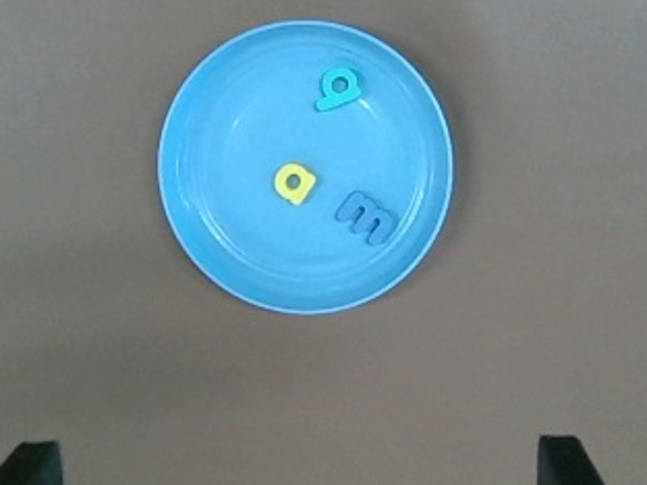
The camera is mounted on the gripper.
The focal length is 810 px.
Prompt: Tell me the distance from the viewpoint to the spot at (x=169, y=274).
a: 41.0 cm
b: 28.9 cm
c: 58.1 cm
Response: c

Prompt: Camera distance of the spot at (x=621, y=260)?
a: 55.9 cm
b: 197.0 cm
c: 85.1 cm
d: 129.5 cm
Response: a

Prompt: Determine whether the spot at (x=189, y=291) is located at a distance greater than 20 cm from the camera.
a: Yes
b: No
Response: a

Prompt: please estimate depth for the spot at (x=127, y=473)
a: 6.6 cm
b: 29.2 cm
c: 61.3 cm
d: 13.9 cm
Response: c

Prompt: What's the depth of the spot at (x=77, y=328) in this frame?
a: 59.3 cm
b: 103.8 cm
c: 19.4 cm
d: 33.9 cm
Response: a

